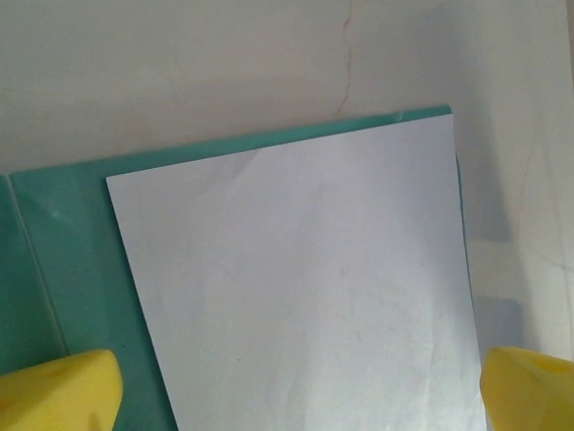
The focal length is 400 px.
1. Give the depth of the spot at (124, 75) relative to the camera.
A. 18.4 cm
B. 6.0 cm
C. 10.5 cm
C
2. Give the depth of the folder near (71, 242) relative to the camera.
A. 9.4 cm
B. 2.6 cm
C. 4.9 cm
A
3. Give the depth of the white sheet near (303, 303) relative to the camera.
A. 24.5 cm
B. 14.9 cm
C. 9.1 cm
B
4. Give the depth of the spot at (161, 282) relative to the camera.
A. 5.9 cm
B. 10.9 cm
B
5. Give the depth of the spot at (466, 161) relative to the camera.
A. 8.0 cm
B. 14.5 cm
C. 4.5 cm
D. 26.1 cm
D
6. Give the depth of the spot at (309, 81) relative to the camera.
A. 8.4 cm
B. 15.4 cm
B
